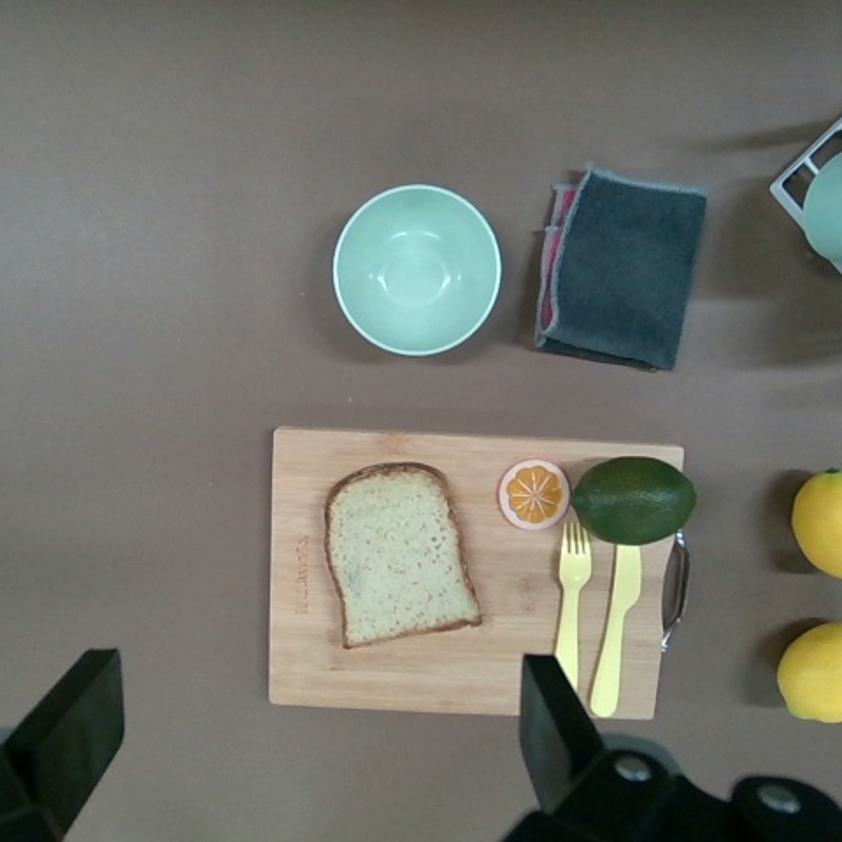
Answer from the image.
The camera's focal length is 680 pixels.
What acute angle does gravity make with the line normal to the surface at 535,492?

approx. 1 degree

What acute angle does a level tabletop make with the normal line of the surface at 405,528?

approx. 89 degrees

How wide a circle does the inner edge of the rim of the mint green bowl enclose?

approx. 10.8 centimeters

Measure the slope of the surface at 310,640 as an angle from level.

approx. 1 degree

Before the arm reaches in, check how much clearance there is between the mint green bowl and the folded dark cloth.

approx. 3.8 centimeters

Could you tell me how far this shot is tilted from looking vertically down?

approx. 8 degrees

